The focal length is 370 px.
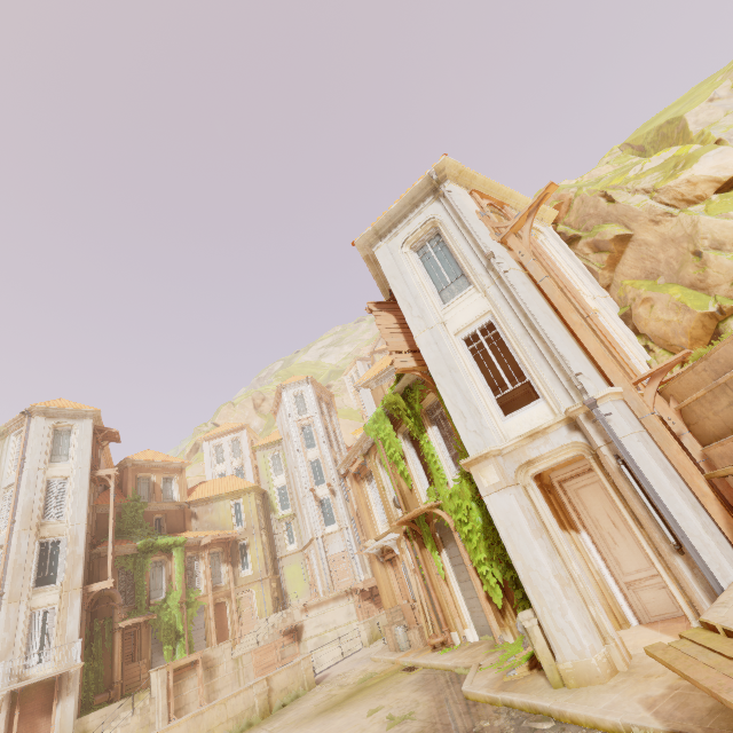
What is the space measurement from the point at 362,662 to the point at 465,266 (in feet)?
59.1

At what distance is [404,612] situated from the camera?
16.7 meters

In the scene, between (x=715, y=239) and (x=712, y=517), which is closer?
(x=712, y=517)

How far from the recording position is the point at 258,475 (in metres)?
49.4

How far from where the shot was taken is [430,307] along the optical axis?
36.4 feet

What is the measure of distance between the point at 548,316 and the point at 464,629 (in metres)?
11.3

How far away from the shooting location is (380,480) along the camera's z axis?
18234 millimetres

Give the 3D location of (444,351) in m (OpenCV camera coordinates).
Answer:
(2.23, -0.44, 10.41)

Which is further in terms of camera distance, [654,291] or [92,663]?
[92,663]

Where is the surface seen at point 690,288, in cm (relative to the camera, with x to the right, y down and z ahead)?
(880, -213, 997)

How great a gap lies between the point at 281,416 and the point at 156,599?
1995 cm

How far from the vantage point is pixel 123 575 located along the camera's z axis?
26641mm

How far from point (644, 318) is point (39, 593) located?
3279 cm

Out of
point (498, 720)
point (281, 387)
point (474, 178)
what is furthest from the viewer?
point (281, 387)

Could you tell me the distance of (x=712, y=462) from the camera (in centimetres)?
807

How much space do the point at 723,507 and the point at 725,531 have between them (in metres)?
0.41

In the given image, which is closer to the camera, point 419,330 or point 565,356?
point 565,356

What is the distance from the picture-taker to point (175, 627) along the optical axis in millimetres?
27156

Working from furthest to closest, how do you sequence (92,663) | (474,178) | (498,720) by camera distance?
(92,663)
(474,178)
(498,720)

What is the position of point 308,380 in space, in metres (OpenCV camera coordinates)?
(-6.49, 1.61, 41.16)

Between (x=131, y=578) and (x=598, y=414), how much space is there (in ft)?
108

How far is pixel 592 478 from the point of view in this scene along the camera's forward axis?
32.1 feet

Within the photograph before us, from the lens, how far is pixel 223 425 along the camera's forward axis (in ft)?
167
